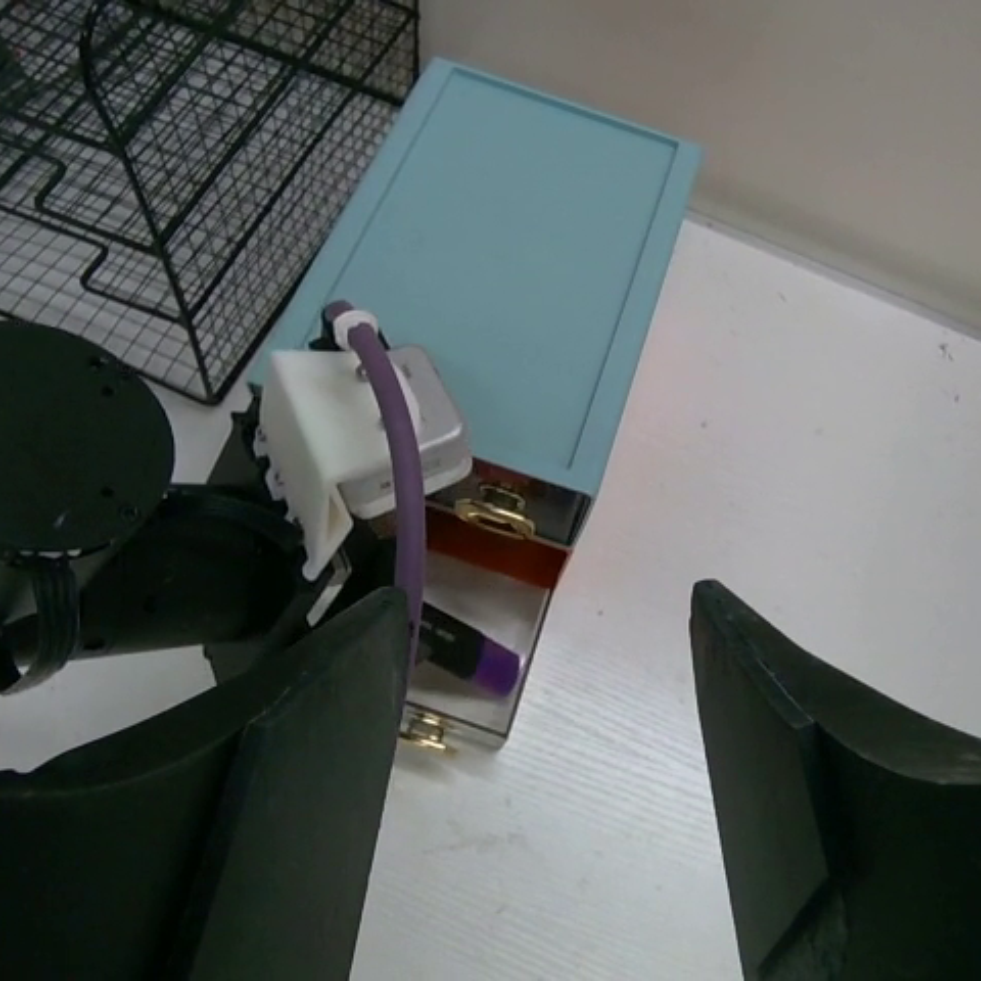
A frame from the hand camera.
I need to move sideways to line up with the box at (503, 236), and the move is 3.1 centimetres to the left.
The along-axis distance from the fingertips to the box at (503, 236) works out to 28.2 centimetres.
